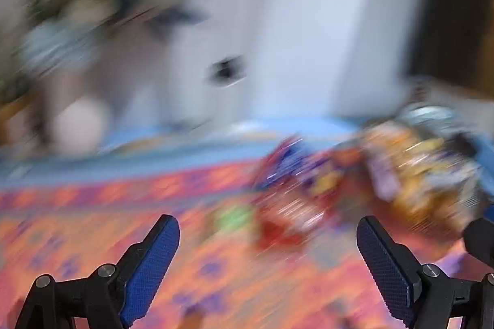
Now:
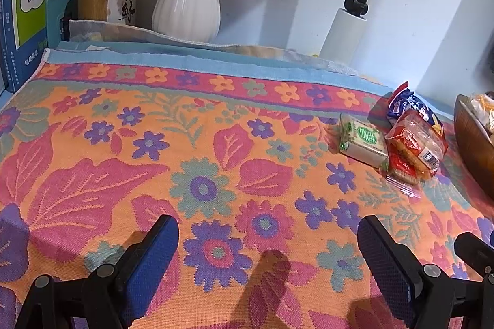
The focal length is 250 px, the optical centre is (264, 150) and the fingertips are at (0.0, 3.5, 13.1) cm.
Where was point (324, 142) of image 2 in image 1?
[199, 233]
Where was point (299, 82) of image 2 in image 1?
[179, 170]
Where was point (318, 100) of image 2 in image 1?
[197, 185]
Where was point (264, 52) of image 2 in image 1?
[146, 146]
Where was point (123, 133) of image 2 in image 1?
[54, 258]
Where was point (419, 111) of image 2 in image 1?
[297, 172]
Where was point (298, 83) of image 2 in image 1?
[178, 172]
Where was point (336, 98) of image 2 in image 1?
[214, 178]
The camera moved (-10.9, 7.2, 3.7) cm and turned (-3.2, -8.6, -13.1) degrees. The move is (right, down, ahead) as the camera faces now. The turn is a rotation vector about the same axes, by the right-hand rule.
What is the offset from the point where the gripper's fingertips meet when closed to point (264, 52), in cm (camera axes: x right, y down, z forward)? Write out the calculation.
Same point in image 1: (146, 146)
Lens distortion: too large to triangulate
Estimated depth ≈ 32.5 cm
Right of the camera ≈ 0.0 cm
Down from the camera ≈ -13.5 cm
From the fingertips = (right, down, depth) − fingertips = (0.0, -13.5, 32.5) − (0.0, 3.5, 13.1) = (0.0, -17.0, 19.4) cm
Would the fingertips close on that exact spot? no
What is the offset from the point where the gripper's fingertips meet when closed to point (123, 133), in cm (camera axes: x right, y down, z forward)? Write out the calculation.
Same point in image 1: (54, 258)
Lens distortion: too large to triangulate
Estimated depth ≈ 18.2 cm
Right of the camera ≈ -11.5 cm
Down from the camera ≈ -1.4 cm
From the fingertips = (right, down, depth) − fingertips = (-11.5, -1.4, 18.2) − (0.0, 3.5, 13.1) = (-11.5, -4.9, 5.1) cm
Would the fingertips close on that exact spot? no
